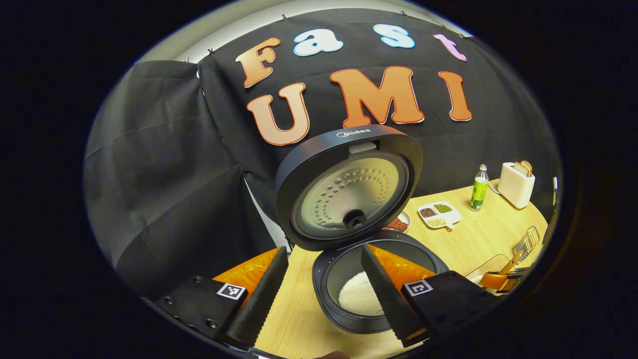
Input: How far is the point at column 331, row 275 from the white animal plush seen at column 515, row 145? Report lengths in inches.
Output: I can't find the white animal plush in this picture.
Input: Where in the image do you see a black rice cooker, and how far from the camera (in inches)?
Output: column 349, row 299, 10.3 inches
